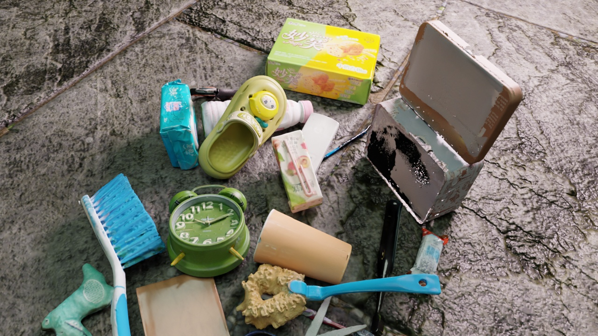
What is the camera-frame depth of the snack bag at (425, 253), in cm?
62.6
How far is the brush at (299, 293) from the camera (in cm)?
53.4
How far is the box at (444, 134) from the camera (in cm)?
63.6
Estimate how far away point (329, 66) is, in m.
0.847
